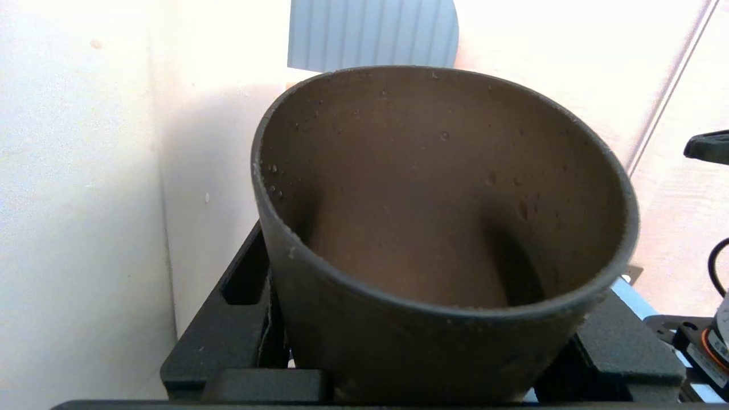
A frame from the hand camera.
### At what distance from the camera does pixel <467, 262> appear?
Roughly 12.7cm.

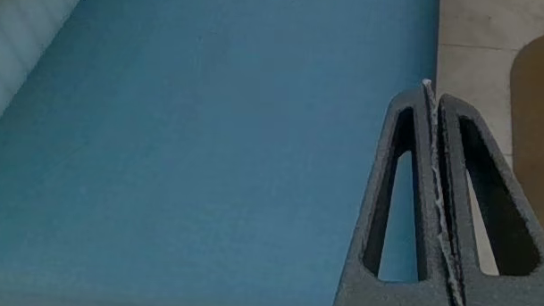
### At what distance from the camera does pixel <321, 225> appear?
Roughly 59.4cm.

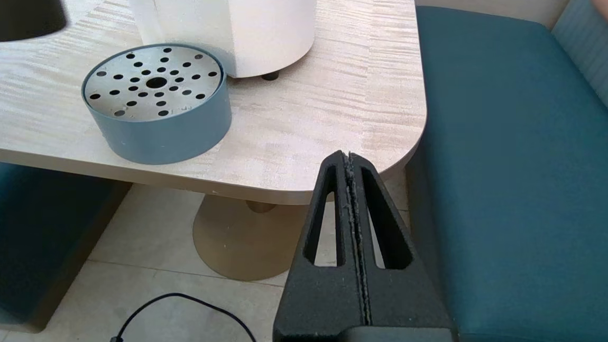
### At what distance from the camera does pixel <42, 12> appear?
Roughly 22.0cm.

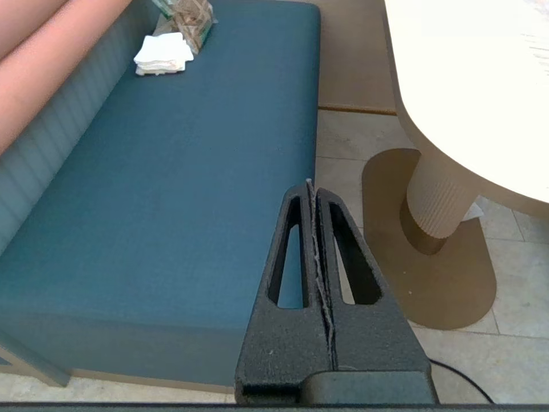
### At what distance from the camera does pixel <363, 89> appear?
Roughly 149.0cm.

